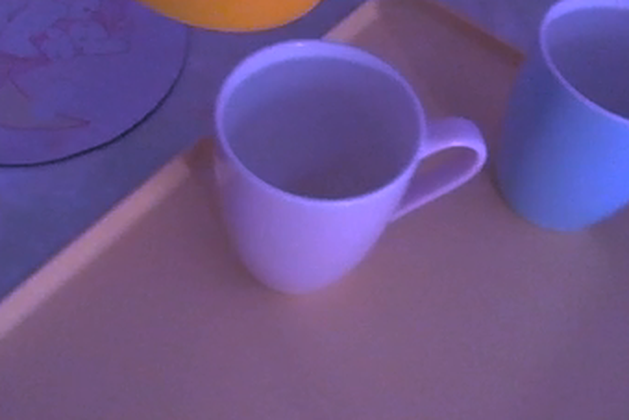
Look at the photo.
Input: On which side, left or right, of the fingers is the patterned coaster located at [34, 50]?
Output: left
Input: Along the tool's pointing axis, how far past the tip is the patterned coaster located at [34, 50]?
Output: 31.7 cm
